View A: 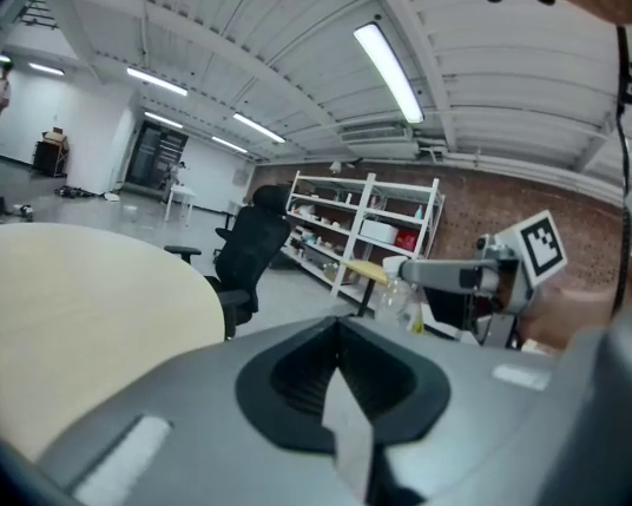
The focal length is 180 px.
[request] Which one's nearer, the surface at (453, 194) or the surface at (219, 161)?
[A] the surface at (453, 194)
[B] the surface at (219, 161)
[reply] [A]
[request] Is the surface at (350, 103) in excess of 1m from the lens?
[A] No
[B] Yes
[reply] [B]
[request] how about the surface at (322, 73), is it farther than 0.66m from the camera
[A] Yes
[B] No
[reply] [A]
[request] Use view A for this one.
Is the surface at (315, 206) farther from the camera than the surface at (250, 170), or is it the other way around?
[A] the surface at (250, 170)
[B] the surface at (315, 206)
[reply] [A]
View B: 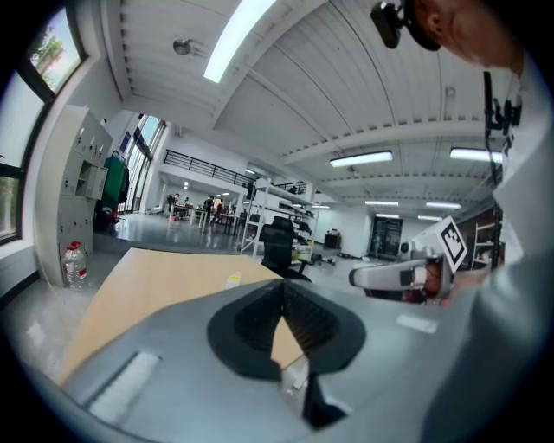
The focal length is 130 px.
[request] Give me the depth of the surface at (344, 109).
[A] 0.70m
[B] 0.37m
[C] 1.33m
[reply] [C]
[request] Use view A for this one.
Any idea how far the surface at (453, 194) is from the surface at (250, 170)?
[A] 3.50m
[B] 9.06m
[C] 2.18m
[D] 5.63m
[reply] [D]
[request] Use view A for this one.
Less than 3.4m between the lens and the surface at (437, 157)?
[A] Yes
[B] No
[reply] [A]
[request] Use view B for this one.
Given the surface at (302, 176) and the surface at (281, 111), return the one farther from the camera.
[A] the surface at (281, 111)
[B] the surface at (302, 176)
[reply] [B]
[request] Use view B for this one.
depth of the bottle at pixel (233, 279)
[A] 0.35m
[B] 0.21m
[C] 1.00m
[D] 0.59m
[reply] [D]
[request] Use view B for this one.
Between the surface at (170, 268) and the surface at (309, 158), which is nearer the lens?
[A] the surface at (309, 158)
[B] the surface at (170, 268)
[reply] [B]
